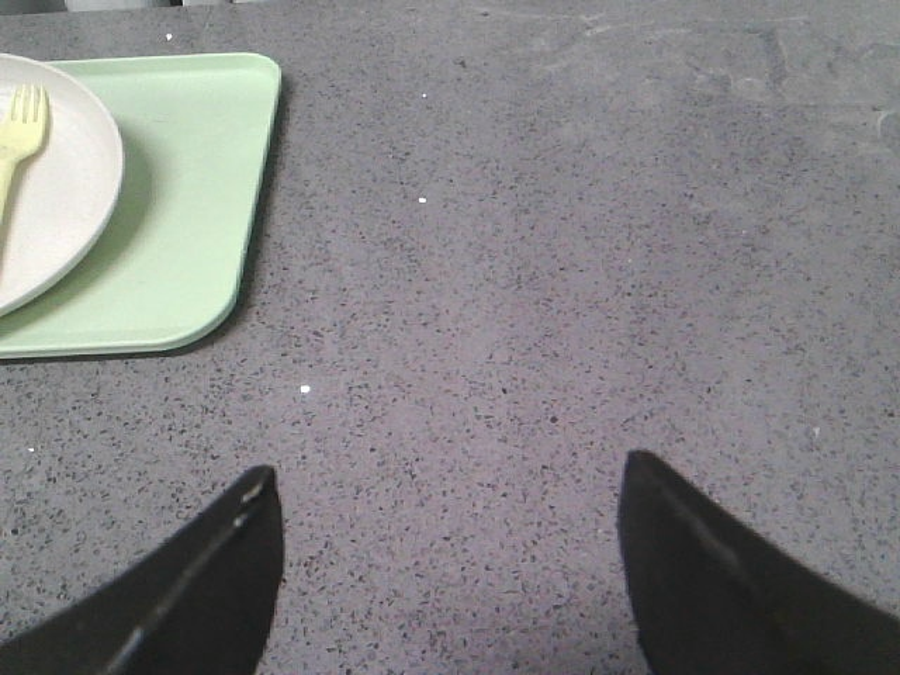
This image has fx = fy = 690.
- end effector approach offset of the green tray located at x=158, y=281: 25.6cm.
- sideways alignment to the plate located at x=63, y=196: 23.4cm left.
- tool tip to the plate located at x=63, y=196 along axis: 31.9cm.
- the green tray located at x=158, y=281 horizontal side vs hand: Left.
